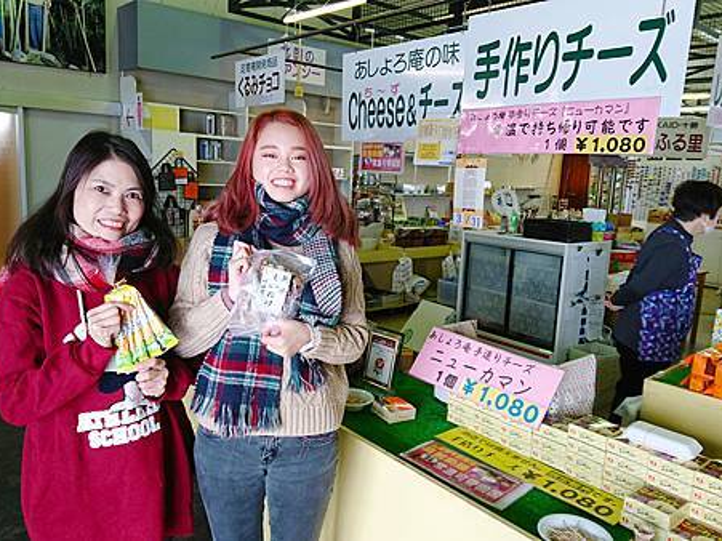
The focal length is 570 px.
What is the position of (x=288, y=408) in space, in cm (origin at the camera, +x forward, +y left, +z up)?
(125, 16, -31)

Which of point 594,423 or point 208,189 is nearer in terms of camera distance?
point 594,423

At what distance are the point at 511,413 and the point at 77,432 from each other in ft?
3.71

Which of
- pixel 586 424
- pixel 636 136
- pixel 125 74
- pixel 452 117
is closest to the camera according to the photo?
pixel 586 424

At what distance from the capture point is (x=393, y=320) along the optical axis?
6.20 m

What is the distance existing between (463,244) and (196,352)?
3.10 meters

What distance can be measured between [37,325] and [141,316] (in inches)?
9.9

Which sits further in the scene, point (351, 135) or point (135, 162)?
point (351, 135)

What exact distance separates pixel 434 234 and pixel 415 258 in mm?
510

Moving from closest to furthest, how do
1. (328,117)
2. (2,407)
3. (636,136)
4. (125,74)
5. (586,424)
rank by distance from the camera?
(2,407)
(586,424)
(636,136)
(125,74)
(328,117)

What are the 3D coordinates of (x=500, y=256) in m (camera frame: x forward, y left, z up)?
(3.97, -0.96, 0.09)

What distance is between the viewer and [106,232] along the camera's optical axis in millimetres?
1267

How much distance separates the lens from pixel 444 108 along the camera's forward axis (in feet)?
8.96

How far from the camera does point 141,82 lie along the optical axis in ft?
25.5

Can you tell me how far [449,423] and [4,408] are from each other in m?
1.24

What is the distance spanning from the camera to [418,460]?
1.58 meters

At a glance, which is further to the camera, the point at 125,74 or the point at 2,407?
the point at 125,74

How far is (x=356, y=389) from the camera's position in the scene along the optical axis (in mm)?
2010

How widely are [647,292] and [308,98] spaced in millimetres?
7956

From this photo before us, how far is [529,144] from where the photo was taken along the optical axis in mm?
2279

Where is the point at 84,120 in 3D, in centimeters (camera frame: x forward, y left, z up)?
(762, 378, 204)

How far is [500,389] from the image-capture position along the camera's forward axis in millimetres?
1673

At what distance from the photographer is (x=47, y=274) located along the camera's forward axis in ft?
4.05
